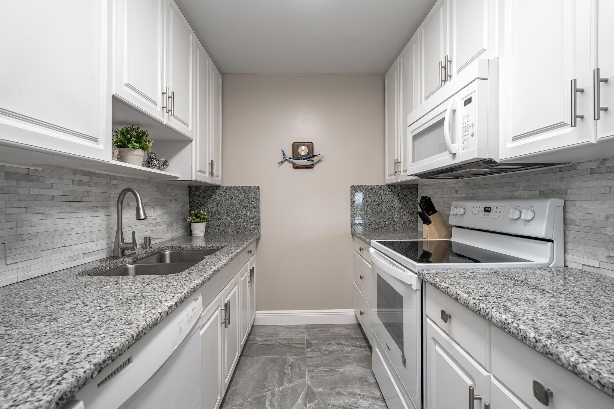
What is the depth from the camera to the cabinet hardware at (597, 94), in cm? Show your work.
Opposite edges: (598, 68), (598, 120)
Actual size across the view ≈ 14.0 cm
Size in pixels = 120 - 68 = 52 px
Focal length ≈ 270 px
Depth = focal length × actual size / size in pixels = 270 × 14.0 / 52 = 72.7 cm
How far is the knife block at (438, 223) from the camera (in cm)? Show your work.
Opposite edges: (422, 234), (451, 234)
Actual size across the view ≈ 21.9 cm
Size in pixels = 451 - 422 = 29 px
Depth = focal length × actual size / size in pixels = 270 × 21.9 / 29 = 203.9 cm
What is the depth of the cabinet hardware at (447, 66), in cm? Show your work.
Opposite edges: (447, 55), (447, 80)
Actual size across the view ≈ 14.0 cm
Size in pixels = 80 - 55 = 25 px
Depth = focal length × actual size / size in pixels = 270 × 14.0 / 25 = 151.2 cm
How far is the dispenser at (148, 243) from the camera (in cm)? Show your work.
Opposite edges: (143, 238), (161, 238)
Actual size across the view ≈ 12.0 cm
Size in pixels = 161 - 143 = 18 px
Depth = focal length × actual size / size in pixels = 270 × 12.0 / 18 = 180.0 cm
